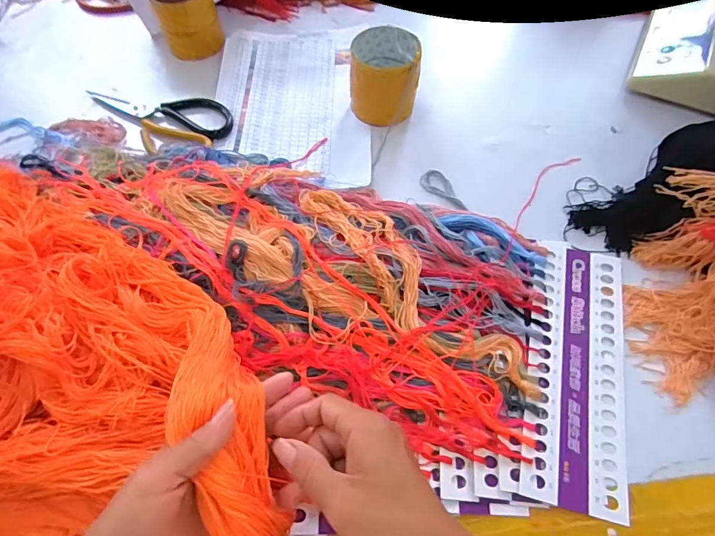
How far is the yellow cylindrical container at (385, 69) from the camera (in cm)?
51.0
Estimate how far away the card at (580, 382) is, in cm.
37.2
